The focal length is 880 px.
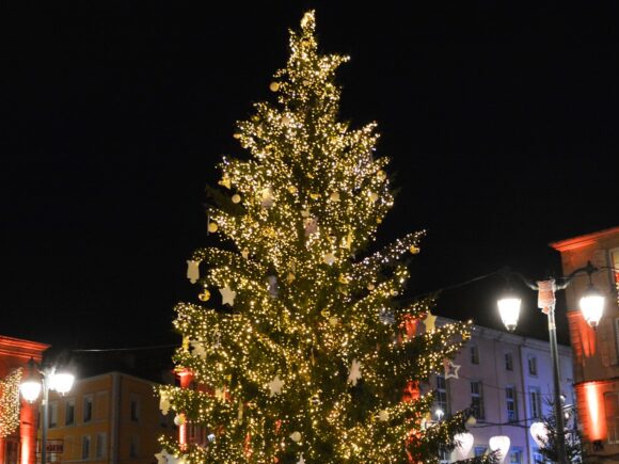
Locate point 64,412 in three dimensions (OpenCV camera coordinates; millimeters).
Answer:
(-19176, 14169, 69923)

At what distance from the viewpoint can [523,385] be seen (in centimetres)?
5963

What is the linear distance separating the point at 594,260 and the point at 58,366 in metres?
29.9

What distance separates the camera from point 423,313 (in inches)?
802

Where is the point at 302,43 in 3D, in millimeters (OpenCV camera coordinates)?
(-158, -4655, 22183)

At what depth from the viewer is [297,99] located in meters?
21.7

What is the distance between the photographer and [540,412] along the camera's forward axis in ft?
194

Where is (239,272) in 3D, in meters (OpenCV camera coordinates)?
(-1.57, 0.92, 20.05)

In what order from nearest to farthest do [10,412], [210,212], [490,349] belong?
[210,212]
[10,412]
[490,349]

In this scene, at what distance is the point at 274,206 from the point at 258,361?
356 centimetres

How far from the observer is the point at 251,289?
1944 centimetres

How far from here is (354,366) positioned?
60.6 ft

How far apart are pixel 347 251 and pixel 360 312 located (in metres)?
1.49

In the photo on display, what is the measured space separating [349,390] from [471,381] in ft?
129

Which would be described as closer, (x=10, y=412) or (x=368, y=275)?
(x=368, y=275)

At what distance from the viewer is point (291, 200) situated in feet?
66.4

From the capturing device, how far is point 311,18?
2258 cm

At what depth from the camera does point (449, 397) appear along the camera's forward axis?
178ft

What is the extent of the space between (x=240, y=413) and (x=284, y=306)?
8.02 ft

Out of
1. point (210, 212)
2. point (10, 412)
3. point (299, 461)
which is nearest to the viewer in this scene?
point (299, 461)

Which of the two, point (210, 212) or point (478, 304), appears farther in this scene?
point (478, 304)

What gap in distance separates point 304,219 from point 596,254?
26.7 metres
